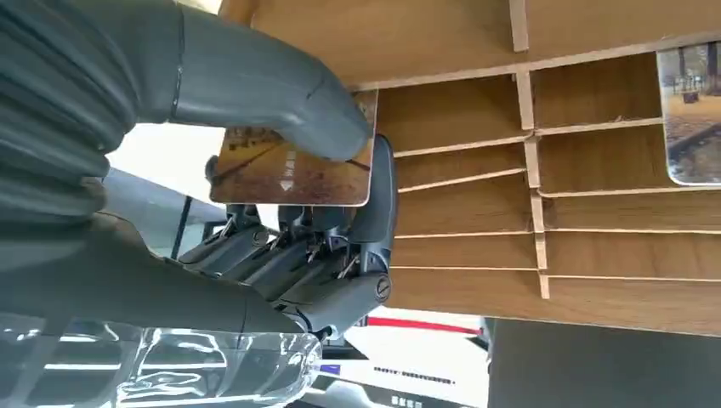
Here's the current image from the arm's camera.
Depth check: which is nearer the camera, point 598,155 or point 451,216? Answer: point 598,155
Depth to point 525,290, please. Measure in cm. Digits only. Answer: 19
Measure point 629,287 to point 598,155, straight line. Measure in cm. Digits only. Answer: 8
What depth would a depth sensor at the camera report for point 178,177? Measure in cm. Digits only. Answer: 46
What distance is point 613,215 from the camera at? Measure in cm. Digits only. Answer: 14
